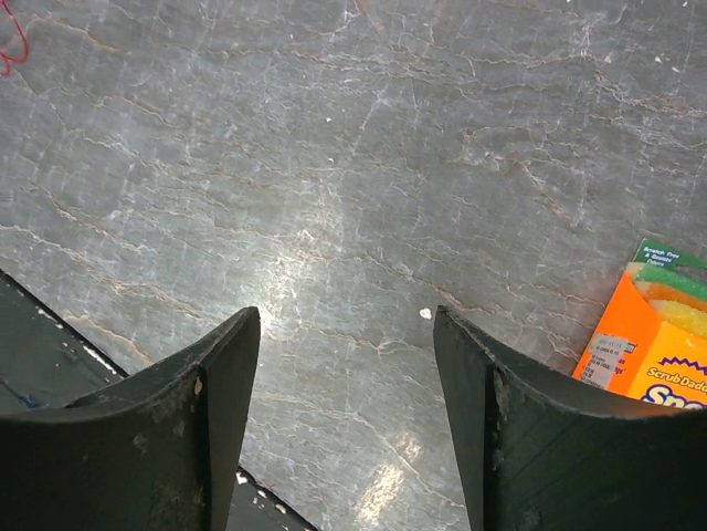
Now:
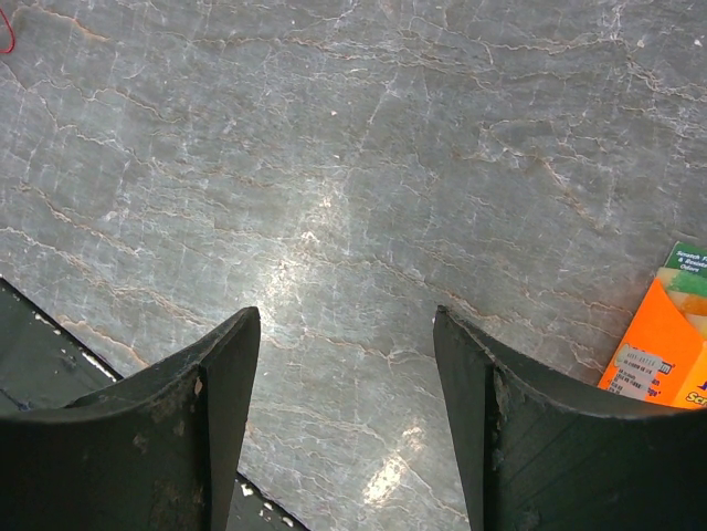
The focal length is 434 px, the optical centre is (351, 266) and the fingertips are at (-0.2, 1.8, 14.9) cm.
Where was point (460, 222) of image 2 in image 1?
[445, 221]
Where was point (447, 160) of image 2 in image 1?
[434, 164]
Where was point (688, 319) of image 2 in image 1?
[651, 304]
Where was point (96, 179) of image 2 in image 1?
[102, 180]
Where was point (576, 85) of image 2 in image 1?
[550, 96]
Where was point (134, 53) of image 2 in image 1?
[141, 63]
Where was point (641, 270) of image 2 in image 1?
[612, 265]
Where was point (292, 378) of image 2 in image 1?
[286, 369]
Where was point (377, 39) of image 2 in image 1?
[369, 52]
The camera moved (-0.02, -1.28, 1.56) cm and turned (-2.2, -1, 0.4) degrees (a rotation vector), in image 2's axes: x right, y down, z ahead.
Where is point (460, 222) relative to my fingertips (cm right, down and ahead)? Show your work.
Same point in image 1: (445, 221)
Lens distortion: small
With the camera's turn undone = (445, 221) rotated by (2.2, 1, -0.4) degrees = (453, 203)
Shift in y = 203 - 222 = -19 px
Pixels from centre = 203 - 266 = -63 px
Depth = (focal length * move down - pixels from centre * move ahead) / shift = (434 * (-1.28) - (-63) * 1.56) / (-19) = (-555.52 - (-98.28)) / (-19) = -457.24 / (-19) = 24.1 cm
Right of the camera = (x - centre x) * depth / focal length = (460 - 351) * 24.1 / 434 = 6.1 cm
Down from the camera = (y - centre y) * depth / focal length = (222 - 266) * 24.1 / 434 = -2.4 cm
From the fingertips = (right, down, depth) - fingertips = (6.1, -2.4, 24.1) - (-0.2, 1.8, 14.9) = (6.3, -4.2, 9.2) cm
Would closing now pinch that exact spot? no
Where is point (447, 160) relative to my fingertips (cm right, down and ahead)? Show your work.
Same point in image 1: (434, 164)
Lens distortion: small
With the camera's turn undone = (434, 164) rotated by (2.2, 1, -0.4) degrees = (442, 145)
Shift in y = 145 - 160 = -15 px
Pixels from centre = 145 - 266 = -121 px
Depth = (focal length * move down - pixels from centre * move ahead) / shift = (434 * (-1.28) - (-121) * 1.56) / (-15) = (-555.52 - (-188.76)) / (-15) = -366.76 / (-15) = 24.5 cm
Right of the camera = (x - centre x) * depth / focal length = (447 - 351) * 24.5 / 434 = 5.4 cm
Down from the camera = (y - centre y) * depth / focal length = (160 - 266) * 24.5 / 434 = -6.0 cm
From the fingertips = (right, down, depth) - fingertips = (5.4, -6.0, 24.5) - (-0.2, 1.8, 14.9) = (5.6, -7.8, 9.6) cm
Would closing now pinch that exact spot? no
